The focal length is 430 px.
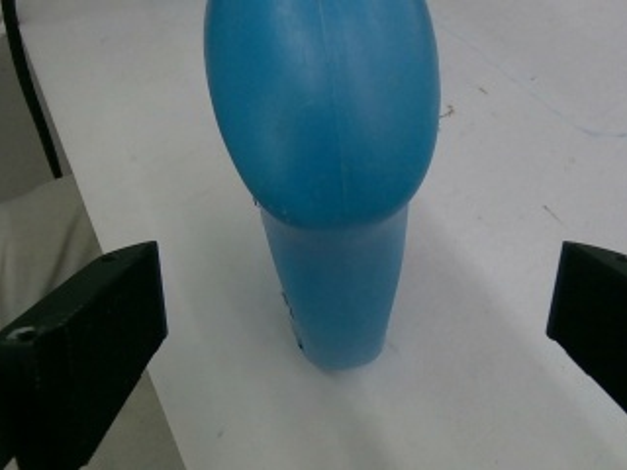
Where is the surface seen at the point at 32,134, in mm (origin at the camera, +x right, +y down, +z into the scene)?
(-828, -297, 1252)

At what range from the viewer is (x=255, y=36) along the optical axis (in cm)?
8.0

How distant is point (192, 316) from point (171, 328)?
0.013 metres

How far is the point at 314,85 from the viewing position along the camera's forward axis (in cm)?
7.9

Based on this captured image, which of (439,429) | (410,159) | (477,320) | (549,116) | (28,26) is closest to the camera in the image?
(410,159)

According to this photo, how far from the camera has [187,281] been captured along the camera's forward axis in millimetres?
246

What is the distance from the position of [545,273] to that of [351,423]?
5.17 inches

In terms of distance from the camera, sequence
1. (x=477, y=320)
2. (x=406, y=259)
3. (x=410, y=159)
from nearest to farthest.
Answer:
(x=410, y=159) → (x=477, y=320) → (x=406, y=259)

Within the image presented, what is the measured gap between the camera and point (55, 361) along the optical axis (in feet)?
0.204

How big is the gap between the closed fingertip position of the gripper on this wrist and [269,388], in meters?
0.126

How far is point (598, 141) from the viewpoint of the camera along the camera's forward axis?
27.1cm

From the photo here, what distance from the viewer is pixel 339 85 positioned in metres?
0.079

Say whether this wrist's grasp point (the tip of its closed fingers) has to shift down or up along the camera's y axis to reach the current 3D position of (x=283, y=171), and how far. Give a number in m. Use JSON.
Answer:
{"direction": "up", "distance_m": 0.019}

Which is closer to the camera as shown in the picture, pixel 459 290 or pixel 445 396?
pixel 445 396

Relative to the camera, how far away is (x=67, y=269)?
0.427 m

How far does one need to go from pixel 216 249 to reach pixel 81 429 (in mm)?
189

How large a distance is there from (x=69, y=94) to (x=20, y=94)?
50.69 inches

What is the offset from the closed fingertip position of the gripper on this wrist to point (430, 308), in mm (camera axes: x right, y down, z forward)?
(52, 33, 113)

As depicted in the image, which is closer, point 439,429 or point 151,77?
point 439,429

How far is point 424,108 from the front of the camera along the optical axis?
0.287 feet

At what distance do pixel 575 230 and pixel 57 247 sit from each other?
1.474 ft

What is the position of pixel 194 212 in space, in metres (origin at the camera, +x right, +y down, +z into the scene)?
(-0.075, -0.014, 0.269)

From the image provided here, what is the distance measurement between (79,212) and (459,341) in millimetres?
407

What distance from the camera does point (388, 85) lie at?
0.268 feet

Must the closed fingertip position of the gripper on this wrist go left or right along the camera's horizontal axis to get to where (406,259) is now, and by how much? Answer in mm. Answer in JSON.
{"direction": "right", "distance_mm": 43}

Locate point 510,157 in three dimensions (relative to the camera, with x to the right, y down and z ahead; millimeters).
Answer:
(126, -49, 270)

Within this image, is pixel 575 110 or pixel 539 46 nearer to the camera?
pixel 575 110
